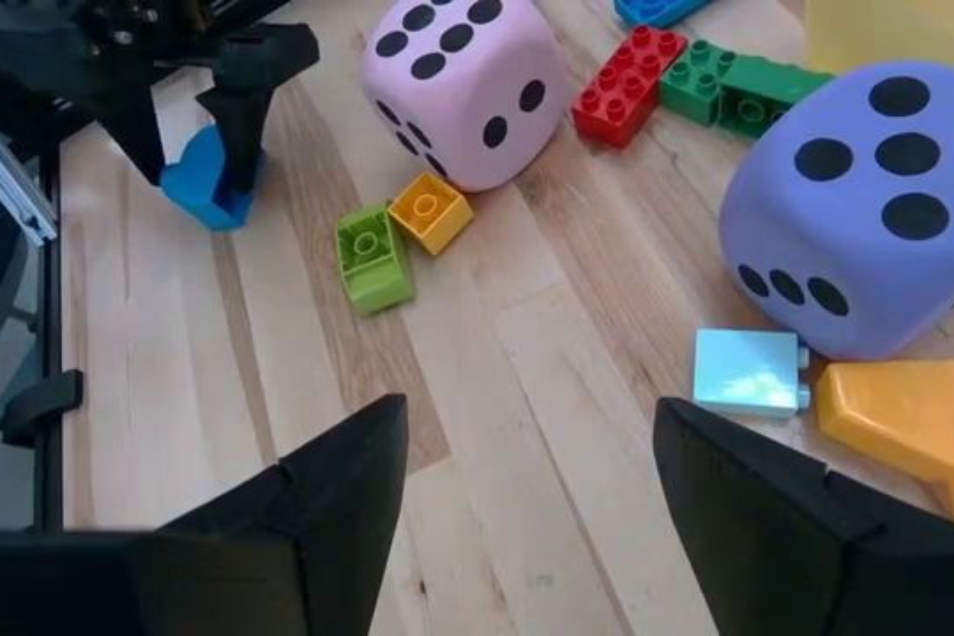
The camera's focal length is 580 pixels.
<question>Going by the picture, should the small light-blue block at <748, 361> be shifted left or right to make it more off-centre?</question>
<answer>Right.</answer>
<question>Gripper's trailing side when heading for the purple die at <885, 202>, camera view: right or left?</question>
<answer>Left.</answer>
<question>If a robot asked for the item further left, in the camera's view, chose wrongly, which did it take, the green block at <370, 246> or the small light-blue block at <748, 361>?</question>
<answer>The small light-blue block.</answer>
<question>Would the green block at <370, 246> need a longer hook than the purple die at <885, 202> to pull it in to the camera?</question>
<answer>Yes.</answer>
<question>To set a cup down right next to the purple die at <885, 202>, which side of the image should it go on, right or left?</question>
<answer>Right.</answer>
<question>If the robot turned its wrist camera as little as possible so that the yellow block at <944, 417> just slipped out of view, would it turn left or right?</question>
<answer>Left.</answer>
